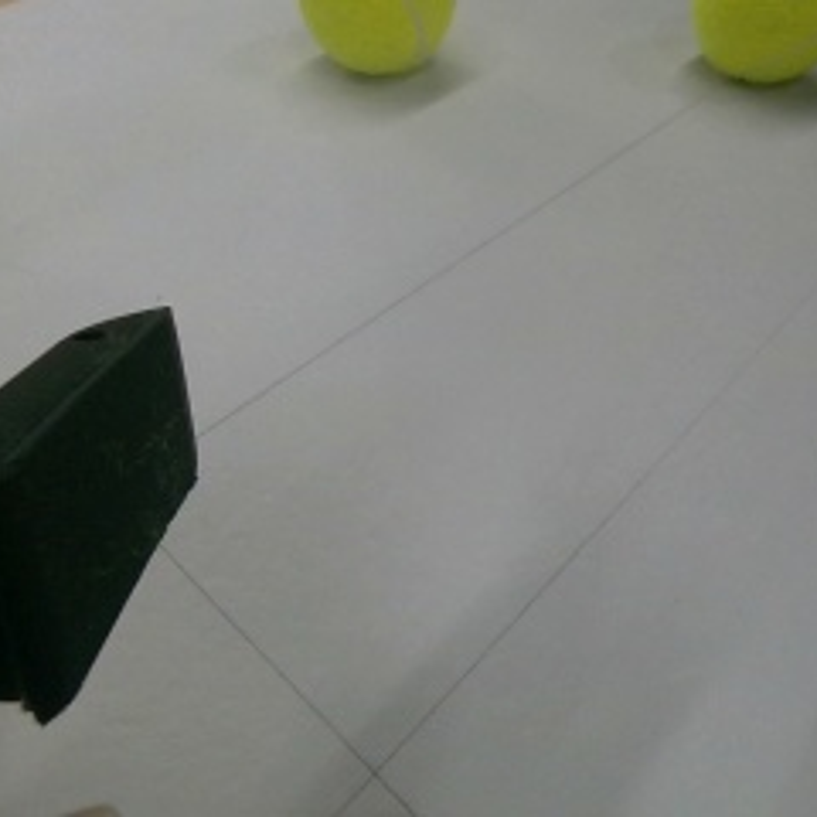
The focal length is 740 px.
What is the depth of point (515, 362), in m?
0.21
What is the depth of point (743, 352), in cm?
21.5
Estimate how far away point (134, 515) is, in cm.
8.3
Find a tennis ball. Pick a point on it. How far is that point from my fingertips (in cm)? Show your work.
Where the fingertips would meet: pixel (501, 376), depth ≈ 10.8 cm
Tennis ball: pixel (376, 35), depth ≈ 29.2 cm
Forward = object depth − fingertip depth = 29.2 − 10.8 = 18.4 cm
Right of the fingertips ≈ -4.2 cm
Down from the fingertips ≈ -14.3 cm
Total distance = √(forward² + right² + down²) = √(18.4² + (-4.2)² + (-14.3)²) = 23.7 cm
